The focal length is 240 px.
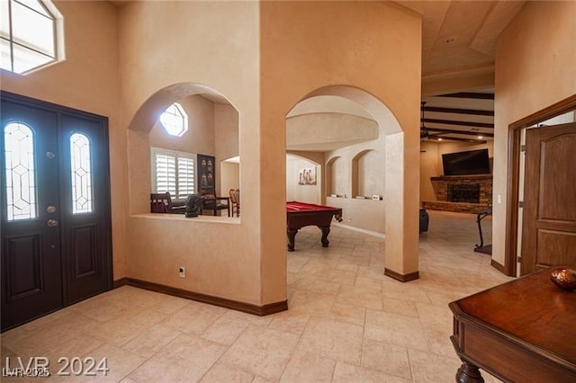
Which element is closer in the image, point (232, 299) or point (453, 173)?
point (232, 299)

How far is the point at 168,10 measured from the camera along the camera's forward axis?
121 inches

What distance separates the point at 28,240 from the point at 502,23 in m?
7.03

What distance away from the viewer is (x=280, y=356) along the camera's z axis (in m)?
2.03

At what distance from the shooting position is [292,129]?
7.56 m

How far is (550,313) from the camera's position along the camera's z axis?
1.03m

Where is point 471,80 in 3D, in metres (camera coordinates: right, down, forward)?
(3.93, -2.38, 5.20)

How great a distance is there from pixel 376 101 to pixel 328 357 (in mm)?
3008

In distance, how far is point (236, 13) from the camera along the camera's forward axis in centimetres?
271

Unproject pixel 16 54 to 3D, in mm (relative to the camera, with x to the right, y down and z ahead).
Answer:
(-2963, -1499, 2645)

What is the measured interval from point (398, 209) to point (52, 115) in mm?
4531

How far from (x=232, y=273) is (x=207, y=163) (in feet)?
17.5

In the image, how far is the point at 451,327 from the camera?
2.44m

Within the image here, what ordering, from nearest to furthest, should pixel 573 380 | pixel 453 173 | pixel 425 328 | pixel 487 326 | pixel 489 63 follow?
pixel 573 380, pixel 487 326, pixel 425 328, pixel 489 63, pixel 453 173

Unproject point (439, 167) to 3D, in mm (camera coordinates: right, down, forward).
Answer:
(8150, -1282, 13016)

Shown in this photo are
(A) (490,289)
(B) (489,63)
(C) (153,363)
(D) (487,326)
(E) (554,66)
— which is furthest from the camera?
(B) (489,63)

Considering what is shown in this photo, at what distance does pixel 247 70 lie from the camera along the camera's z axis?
105 inches

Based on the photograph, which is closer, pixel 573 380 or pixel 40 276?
pixel 573 380

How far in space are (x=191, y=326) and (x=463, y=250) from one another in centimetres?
551

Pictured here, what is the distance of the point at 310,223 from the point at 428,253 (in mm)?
2502

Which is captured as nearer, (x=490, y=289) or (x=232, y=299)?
(x=490, y=289)

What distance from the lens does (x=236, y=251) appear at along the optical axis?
2787mm

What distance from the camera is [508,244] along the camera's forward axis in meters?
3.77
